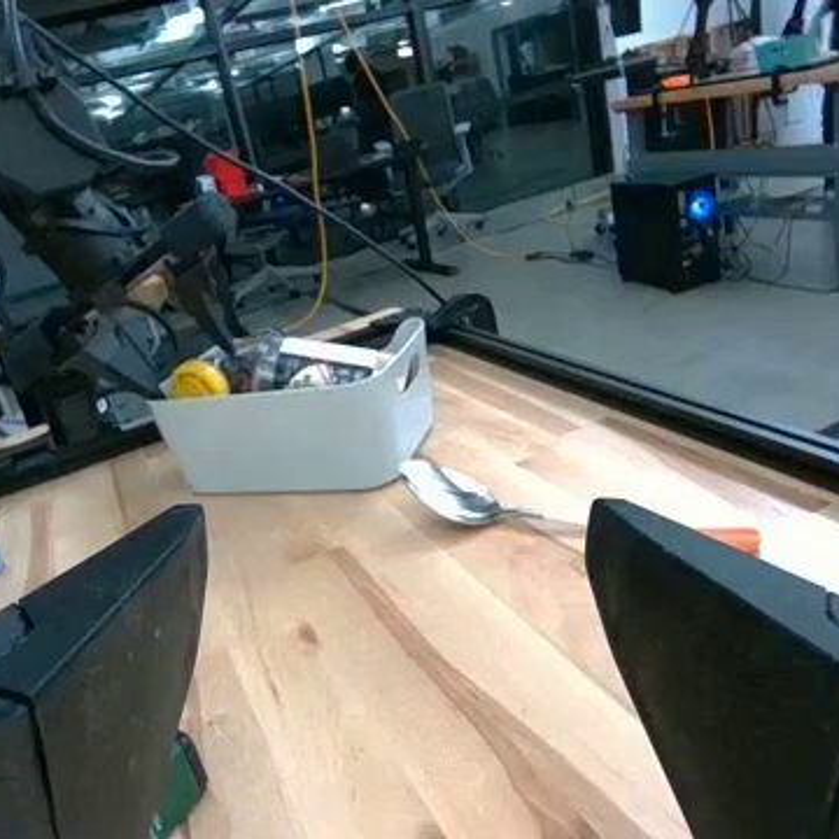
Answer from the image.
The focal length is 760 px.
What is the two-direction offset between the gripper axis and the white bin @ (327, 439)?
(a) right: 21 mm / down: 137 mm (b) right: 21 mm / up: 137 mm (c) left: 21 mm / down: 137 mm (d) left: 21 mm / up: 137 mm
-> c
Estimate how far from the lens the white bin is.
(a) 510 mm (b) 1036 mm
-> a
